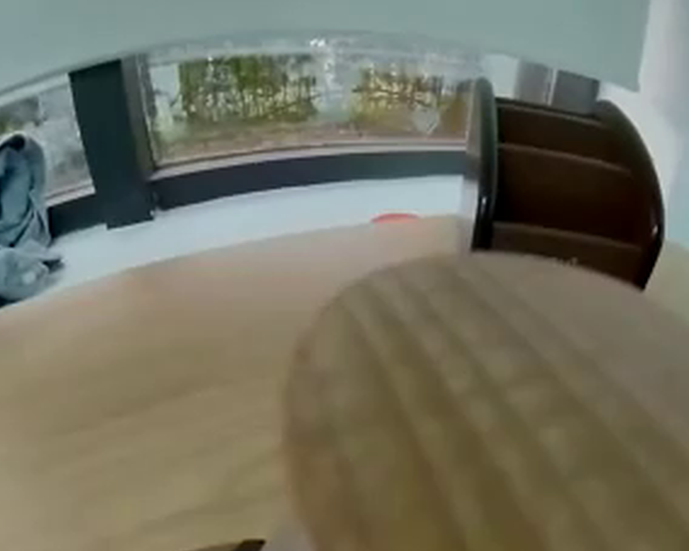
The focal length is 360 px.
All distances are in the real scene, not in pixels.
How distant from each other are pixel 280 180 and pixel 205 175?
0.420 ft

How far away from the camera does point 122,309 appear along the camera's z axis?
0.237m

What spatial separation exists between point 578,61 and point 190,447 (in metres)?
0.782

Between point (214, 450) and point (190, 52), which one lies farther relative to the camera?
point (190, 52)

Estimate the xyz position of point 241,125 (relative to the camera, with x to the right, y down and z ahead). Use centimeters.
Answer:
(-20.1, -29.1, 71.8)

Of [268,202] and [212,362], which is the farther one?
[268,202]

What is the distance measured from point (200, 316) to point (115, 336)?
0.053 metres

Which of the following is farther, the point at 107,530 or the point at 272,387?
the point at 272,387

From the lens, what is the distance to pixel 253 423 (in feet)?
0.491

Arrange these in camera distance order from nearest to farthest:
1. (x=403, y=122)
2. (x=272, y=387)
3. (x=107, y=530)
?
(x=107, y=530) < (x=272, y=387) < (x=403, y=122)

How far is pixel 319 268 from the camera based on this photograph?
0.900ft

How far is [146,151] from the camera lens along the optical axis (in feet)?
2.015

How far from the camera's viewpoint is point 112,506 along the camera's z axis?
11.7 cm

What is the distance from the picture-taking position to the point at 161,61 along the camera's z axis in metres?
0.554

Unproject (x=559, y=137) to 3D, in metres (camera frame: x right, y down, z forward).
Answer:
(0.135, -0.098, 0.216)

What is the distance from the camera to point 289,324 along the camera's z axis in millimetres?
212

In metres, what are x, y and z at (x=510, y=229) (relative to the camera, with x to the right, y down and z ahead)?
(0.080, -0.025, 0.170)

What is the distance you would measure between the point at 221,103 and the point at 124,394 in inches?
25.80

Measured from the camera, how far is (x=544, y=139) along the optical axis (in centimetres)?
21.9

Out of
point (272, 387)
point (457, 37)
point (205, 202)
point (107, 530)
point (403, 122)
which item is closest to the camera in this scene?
point (107, 530)

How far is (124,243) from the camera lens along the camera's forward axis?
0.517 meters

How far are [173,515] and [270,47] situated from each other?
74.4cm

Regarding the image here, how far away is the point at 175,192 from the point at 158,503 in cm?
59.1
